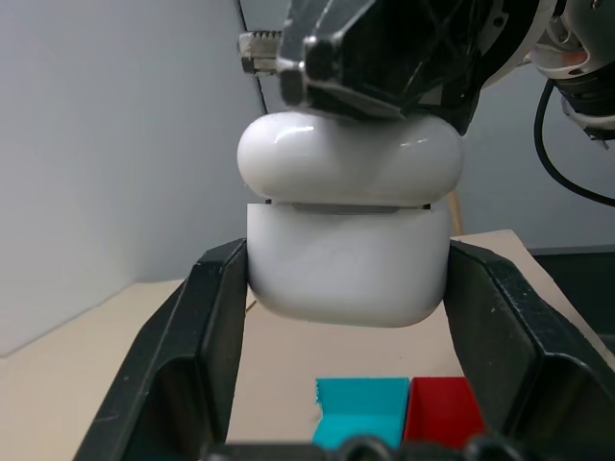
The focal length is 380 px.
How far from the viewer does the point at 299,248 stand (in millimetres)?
87

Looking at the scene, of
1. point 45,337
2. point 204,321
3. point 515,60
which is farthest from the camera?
point 45,337

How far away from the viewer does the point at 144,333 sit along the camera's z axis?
0.064 m

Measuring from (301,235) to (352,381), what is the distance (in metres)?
0.205

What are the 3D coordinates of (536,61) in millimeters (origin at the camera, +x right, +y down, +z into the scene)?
(128, -96, 209)

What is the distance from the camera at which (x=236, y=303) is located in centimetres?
8.5

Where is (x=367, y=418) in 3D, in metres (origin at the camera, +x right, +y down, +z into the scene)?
(0.042, 0.130, 0.263)

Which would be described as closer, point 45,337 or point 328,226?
point 328,226

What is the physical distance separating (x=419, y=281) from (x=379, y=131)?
0.110ft

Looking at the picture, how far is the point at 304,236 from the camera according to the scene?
0.284ft

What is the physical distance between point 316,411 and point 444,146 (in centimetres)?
27.6

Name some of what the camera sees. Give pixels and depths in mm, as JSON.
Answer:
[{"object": "white case", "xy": [347, 236], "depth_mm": 85}]

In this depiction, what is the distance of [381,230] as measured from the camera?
0.083 meters

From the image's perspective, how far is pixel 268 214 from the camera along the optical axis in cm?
8.8

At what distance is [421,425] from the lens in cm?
24.4

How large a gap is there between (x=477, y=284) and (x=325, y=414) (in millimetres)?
234

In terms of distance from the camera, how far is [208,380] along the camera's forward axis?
62 mm

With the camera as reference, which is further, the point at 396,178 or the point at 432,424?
the point at 432,424
